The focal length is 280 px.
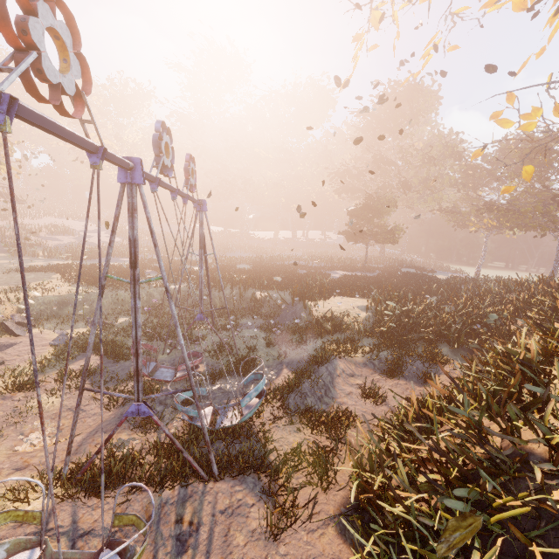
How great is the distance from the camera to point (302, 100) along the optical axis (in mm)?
59156

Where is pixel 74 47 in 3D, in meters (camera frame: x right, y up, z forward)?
(-2.35, 2.66, 3.21)

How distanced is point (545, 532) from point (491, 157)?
49.7 m

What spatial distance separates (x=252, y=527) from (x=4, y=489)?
4859mm

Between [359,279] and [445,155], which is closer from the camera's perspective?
[359,279]

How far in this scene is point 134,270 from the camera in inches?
195

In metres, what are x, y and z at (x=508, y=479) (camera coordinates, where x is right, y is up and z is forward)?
(3.37, -2.95, 4.11)

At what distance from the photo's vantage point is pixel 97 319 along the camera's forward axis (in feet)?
16.5

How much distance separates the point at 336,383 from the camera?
1005 centimetres

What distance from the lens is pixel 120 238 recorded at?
46719 mm

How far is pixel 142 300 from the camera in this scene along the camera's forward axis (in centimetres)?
1794

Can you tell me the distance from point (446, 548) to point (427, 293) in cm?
2067

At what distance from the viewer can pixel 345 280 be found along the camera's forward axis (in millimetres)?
24250

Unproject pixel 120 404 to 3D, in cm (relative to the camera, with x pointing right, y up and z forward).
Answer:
(-482, -379, 845)

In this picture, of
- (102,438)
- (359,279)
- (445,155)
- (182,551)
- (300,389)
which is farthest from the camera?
(445,155)

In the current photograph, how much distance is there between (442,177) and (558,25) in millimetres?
35409

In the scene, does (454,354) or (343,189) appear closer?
(454,354)

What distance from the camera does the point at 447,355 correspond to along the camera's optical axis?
1110 cm

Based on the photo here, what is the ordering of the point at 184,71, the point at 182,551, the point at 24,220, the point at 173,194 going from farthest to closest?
the point at 184,71, the point at 24,220, the point at 173,194, the point at 182,551

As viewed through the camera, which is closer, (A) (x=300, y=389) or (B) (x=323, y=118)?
(A) (x=300, y=389)

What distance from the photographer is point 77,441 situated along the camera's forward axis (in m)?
6.81

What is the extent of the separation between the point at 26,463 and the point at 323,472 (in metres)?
6.34

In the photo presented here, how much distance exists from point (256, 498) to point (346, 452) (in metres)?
2.13
